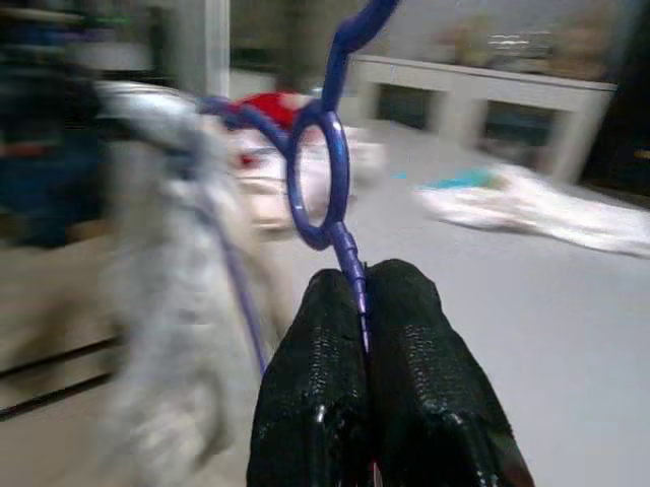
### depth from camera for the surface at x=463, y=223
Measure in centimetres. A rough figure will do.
Around 56 cm.

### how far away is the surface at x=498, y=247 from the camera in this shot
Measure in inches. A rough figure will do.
That's 20 in.

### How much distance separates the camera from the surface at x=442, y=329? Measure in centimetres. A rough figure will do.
About 7 cm from the camera.

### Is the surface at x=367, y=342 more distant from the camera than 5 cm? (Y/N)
Y.

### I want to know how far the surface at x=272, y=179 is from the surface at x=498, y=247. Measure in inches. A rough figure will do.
approx 12 in

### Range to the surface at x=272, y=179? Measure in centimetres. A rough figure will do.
That's 50 cm.

